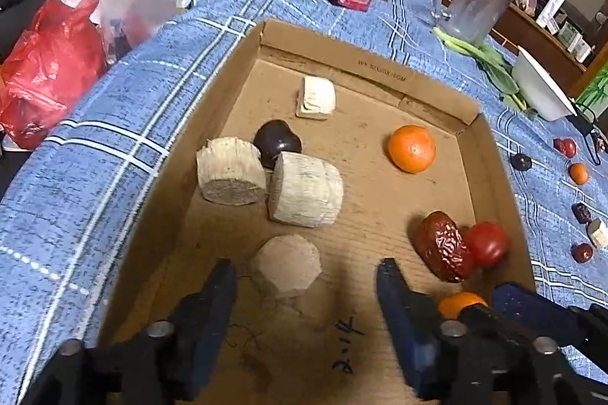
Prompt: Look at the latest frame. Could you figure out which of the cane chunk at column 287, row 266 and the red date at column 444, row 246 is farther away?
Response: The red date.

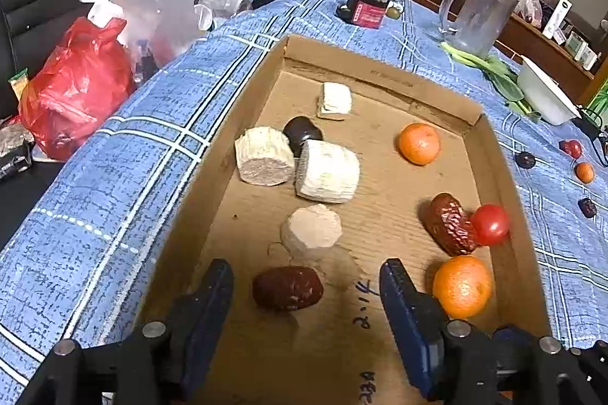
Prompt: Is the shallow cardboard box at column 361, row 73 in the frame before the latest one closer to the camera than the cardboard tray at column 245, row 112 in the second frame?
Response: No.

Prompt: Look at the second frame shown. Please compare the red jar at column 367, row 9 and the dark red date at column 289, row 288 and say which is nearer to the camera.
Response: The dark red date.

